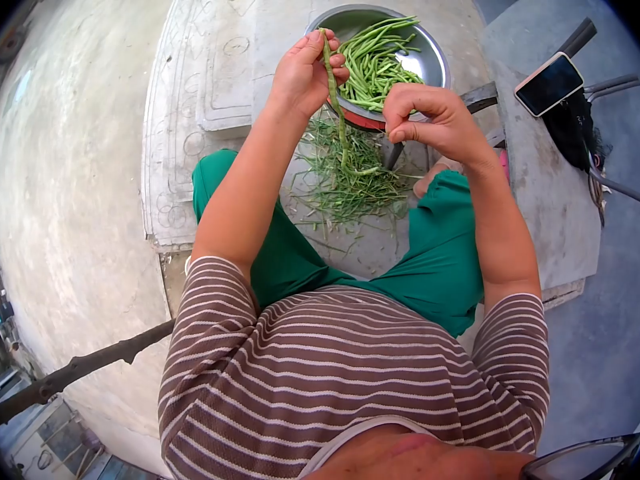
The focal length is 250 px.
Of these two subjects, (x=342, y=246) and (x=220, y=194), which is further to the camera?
(x=342, y=246)

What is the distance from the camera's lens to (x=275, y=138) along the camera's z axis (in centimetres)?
26.3

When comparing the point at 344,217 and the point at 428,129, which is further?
the point at 344,217

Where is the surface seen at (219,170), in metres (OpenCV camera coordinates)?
(-0.143, -0.101, 0.322)

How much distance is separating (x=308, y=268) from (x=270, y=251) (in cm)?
8.7

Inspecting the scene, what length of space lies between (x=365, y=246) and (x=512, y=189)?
22.56 inches

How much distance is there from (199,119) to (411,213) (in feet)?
3.123

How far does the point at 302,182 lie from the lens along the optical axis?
848 mm

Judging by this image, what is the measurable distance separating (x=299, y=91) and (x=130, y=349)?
937mm

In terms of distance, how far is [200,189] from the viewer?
334mm

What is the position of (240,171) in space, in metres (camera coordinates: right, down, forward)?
(-0.094, -0.082, 0.276)

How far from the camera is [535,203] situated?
0.350 m

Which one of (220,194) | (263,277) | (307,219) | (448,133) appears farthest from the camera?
(307,219)

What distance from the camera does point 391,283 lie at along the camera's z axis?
0.471m

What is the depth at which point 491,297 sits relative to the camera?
30.0 centimetres

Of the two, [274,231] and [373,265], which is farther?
[373,265]

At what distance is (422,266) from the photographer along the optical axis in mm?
426

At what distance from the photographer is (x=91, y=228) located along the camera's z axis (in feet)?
4.865

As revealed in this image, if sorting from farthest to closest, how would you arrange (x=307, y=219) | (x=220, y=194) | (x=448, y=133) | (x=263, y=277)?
1. (x=307, y=219)
2. (x=263, y=277)
3. (x=220, y=194)
4. (x=448, y=133)

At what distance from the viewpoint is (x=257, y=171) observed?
27.3 cm

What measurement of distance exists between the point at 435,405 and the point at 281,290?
1.051ft

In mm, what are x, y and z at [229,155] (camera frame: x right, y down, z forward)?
(-130, -123, 324)

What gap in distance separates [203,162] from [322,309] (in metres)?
0.276
